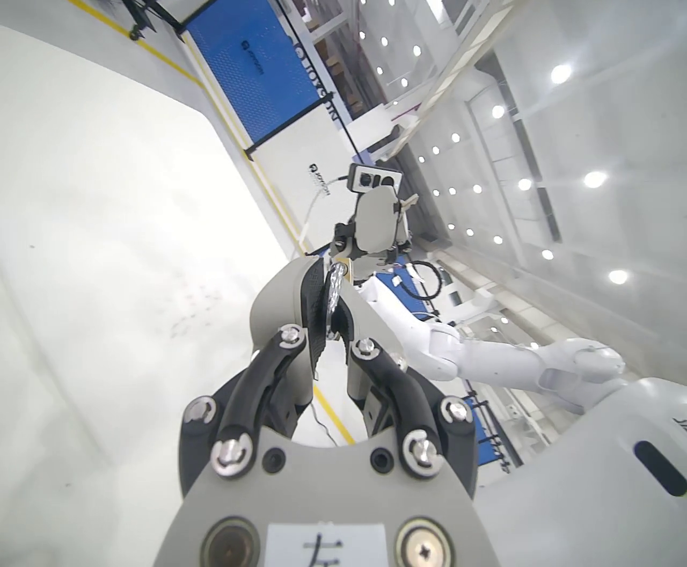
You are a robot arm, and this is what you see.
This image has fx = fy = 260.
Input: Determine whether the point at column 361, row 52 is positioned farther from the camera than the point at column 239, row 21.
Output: yep
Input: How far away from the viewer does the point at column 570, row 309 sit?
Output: ~4.64 meters
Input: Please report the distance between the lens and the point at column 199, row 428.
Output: ~0.07 meters
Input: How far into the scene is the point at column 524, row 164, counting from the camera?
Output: ~4.23 meters
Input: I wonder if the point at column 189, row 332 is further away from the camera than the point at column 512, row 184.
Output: nope
